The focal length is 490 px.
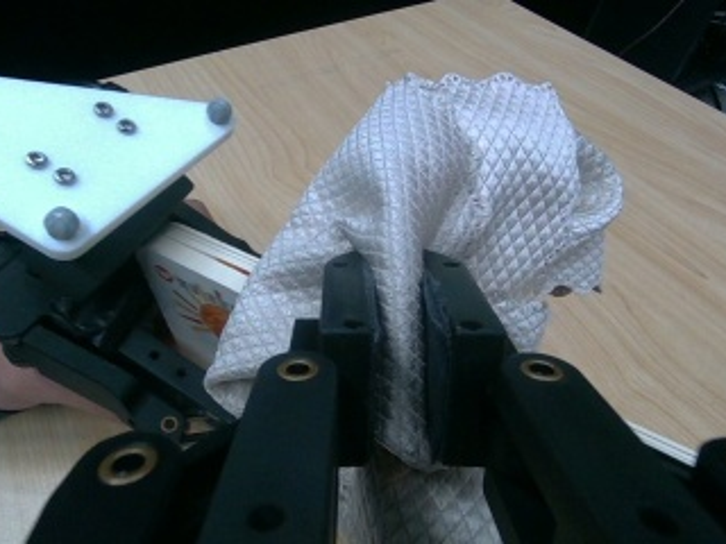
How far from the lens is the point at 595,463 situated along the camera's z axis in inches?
2.11

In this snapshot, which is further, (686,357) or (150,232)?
(686,357)

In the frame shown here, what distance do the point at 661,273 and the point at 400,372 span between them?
0.939 ft

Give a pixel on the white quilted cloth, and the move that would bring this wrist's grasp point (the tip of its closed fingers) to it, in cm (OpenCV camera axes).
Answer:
(452, 193), offset (1.6, -2.4, 0.0)

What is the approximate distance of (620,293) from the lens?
30.0cm

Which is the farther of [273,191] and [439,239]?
[273,191]

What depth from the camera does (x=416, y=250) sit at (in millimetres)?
98

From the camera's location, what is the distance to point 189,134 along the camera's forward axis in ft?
0.41

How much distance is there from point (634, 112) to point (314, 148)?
28.1cm

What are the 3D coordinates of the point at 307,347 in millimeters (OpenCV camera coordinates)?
(-9, 13, 82)

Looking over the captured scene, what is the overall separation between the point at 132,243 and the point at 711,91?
200.2 centimetres

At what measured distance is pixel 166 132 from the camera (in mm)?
122

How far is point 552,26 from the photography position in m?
0.54

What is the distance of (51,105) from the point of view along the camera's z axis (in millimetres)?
112

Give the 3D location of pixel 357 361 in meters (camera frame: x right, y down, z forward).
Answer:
(-0.001, 0.014, 0.076)

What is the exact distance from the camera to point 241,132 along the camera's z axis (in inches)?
15.00

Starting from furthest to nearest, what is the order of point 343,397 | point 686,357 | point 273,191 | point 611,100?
point 611,100, point 273,191, point 686,357, point 343,397

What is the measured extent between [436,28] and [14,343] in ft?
1.66
